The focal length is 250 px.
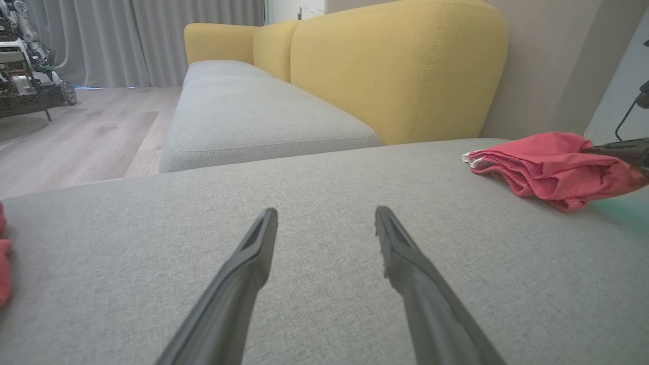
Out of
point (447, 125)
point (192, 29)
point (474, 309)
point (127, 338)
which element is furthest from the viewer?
point (192, 29)

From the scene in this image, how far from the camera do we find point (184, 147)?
53.1 centimetres

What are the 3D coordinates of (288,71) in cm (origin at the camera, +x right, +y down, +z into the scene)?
(-23.1, -77.0, 155.9)

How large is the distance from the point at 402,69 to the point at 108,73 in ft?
12.018

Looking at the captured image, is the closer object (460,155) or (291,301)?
(291,301)

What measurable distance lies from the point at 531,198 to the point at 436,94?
16.23 inches

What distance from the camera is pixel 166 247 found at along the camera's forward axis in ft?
0.687

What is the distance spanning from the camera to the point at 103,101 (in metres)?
2.288

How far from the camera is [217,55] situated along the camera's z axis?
240.5cm

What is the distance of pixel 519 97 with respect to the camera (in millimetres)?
687

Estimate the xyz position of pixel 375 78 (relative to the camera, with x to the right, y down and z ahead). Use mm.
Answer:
(154, -351, 752)

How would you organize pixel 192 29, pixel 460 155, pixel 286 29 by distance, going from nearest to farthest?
pixel 460 155 < pixel 286 29 < pixel 192 29

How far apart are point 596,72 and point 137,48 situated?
3.899 metres

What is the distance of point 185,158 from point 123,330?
0.436 m

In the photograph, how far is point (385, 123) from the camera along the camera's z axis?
0.740 meters

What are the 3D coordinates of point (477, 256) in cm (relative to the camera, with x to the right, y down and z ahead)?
(13.8, 5.7, 22.1)

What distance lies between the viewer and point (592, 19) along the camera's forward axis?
0.516 meters

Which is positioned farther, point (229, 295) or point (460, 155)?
point (460, 155)

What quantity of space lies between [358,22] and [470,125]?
0.504 meters

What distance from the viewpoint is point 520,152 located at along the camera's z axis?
0.327 m

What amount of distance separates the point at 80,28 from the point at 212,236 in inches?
153.78

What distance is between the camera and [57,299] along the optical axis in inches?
6.35

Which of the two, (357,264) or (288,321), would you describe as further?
(357,264)
